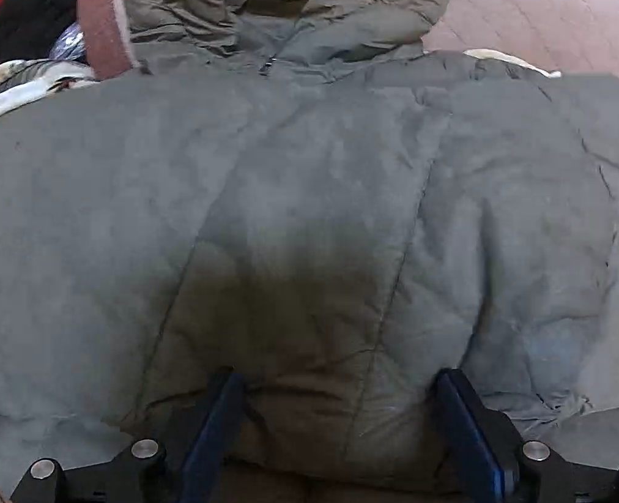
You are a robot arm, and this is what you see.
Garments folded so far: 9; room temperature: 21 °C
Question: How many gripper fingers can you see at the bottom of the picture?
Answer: Two fingers

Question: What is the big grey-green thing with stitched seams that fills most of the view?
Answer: It looks like a padded jacket or a similar quilted garment.

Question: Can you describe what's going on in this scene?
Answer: A grey-green padded garment is spread out and fills most of the view, with two dark gripper fingers reaching in over its lower part. Behind it there is a pinkish quilted surface at the upper right and some other items at the upper left.

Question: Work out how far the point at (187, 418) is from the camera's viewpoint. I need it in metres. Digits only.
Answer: 0.084

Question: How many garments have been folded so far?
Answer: 9 garments

